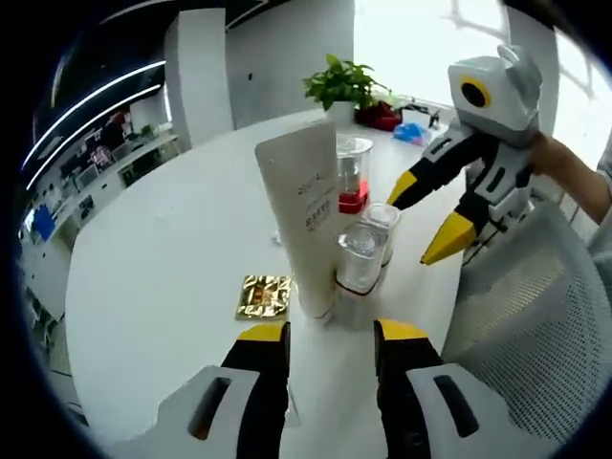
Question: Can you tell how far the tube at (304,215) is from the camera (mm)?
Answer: about 101mm

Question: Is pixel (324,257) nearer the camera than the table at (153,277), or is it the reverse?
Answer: pixel (324,257)

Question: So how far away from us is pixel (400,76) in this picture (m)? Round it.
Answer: about 1.54m

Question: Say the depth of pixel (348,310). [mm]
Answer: about 168mm

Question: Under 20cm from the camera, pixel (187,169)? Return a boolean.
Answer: false

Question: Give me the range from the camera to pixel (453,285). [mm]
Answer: about 226mm

